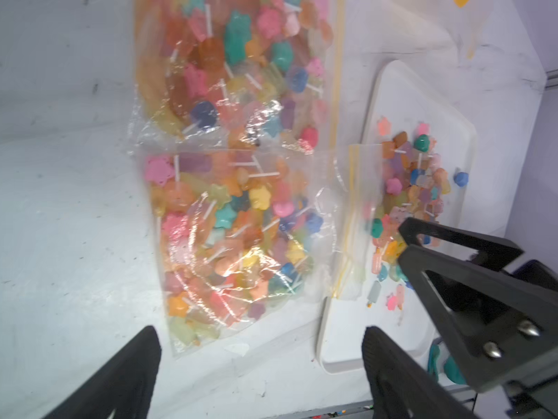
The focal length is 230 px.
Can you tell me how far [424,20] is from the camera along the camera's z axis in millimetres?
334

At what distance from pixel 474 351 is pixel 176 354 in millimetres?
222

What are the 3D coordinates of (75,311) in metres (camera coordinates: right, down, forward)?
(-0.152, 0.071, 0.166)

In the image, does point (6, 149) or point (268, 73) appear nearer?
point (6, 149)

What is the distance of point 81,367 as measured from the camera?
0.568ft

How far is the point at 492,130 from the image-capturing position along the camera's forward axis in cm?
48.3

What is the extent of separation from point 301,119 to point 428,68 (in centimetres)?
25.0

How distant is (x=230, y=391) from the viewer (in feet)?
0.804

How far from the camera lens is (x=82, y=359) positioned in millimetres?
173

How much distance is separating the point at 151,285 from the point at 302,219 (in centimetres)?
15.9

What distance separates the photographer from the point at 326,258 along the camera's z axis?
0.292 meters

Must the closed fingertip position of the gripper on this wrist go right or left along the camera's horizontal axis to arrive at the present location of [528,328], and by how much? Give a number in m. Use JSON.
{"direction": "right", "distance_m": 0.134}

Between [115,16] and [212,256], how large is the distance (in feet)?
0.593

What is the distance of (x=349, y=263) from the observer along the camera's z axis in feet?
1.019

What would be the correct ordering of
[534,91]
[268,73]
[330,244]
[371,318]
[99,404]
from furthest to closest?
[534,91], [371,318], [330,244], [268,73], [99,404]

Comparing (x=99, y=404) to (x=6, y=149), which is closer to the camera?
(x=99, y=404)

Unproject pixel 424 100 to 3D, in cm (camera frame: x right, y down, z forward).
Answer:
(21.2, -14.9, 35.4)

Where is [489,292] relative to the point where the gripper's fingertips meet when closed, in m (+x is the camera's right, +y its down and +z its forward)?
(0.120, -0.007, 0.040)

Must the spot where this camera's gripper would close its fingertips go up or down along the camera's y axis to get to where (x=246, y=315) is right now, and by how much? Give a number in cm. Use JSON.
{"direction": "down", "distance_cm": 4.8}

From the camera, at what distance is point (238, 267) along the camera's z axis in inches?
8.40

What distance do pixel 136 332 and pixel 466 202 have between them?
55.8 cm

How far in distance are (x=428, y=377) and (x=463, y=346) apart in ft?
0.333

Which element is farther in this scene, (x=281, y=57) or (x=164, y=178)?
(x=281, y=57)

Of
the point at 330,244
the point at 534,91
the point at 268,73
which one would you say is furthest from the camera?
the point at 534,91

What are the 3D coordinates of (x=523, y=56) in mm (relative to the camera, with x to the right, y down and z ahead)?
(502, -296, 511)

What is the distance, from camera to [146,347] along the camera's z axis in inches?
3.18

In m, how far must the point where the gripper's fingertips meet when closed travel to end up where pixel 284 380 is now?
0.234
